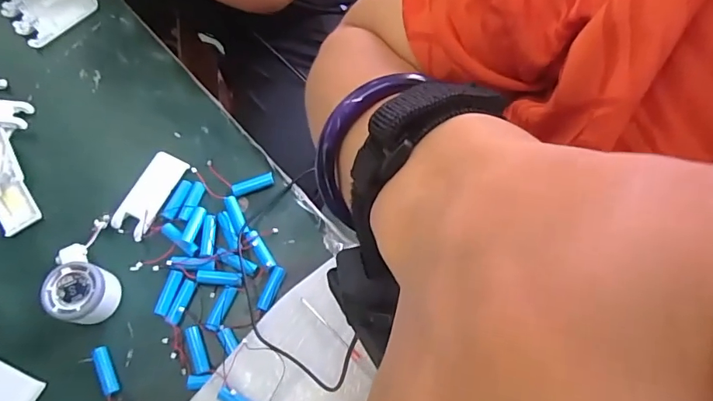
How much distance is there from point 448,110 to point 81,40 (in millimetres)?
662

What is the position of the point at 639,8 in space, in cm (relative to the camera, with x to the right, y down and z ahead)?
(8.0, -5.4, 13.0)

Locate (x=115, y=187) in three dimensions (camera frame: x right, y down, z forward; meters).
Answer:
(-0.298, -0.016, 0.567)

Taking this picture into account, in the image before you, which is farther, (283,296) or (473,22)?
(283,296)

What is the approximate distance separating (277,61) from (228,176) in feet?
0.953

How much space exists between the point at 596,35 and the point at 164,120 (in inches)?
21.90

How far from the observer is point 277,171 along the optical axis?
22.15 inches

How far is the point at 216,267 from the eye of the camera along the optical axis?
0.519m

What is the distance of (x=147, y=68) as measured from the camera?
61.2 centimetres

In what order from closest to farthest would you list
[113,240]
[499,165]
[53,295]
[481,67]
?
[499,165] → [481,67] → [53,295] → [113,240]

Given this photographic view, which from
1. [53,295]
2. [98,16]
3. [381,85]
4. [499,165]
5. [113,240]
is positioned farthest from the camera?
[98,16]

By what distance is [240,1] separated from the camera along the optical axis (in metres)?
0.658

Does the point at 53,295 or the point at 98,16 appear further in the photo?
the point at 98,16

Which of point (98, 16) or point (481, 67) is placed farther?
point (98, 16)

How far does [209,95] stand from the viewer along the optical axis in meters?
0.599

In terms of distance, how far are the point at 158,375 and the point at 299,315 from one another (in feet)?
0.526

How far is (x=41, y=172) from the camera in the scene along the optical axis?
56.5cm

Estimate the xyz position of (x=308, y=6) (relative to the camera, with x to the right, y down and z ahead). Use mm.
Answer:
(-82, -332, 788)

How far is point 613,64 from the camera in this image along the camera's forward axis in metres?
0.139

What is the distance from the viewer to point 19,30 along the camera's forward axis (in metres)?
0.627

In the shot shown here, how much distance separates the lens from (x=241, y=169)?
1.858 ft

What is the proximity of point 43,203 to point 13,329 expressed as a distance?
146mm

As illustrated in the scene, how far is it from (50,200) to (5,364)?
0.606 feet
